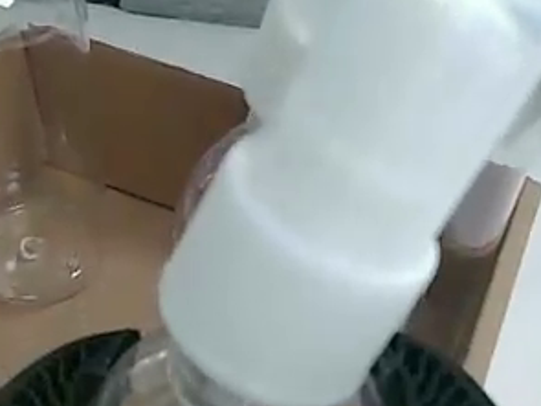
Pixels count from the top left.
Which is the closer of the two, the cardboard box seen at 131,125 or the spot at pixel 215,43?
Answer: the cardboard box seen at 131,125
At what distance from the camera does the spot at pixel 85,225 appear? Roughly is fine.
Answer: roughly 24 cm
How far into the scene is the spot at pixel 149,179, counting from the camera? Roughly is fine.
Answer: roughly 26 cm
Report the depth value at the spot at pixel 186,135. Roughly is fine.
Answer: roughly 24 cm
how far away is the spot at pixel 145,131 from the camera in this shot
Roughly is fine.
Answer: roughly 25 cm
